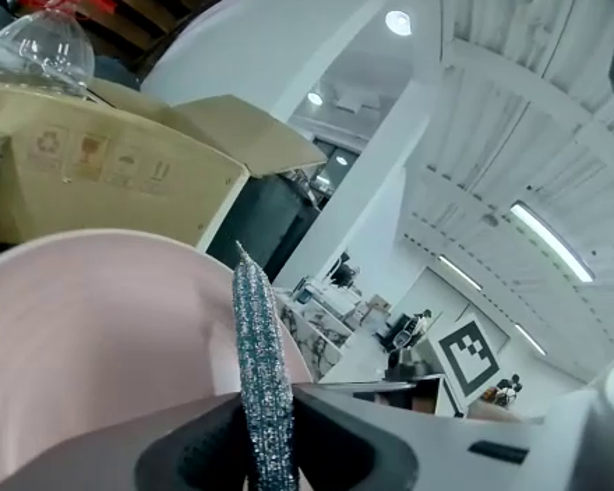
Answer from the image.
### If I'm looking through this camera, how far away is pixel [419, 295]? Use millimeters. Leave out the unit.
5081

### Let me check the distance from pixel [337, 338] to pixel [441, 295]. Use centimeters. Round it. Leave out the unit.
498

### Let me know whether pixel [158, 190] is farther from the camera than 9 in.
Yes.

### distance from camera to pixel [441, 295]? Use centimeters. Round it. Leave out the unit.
491

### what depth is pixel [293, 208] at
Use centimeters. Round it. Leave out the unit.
130

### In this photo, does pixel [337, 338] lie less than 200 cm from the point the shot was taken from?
Yes.

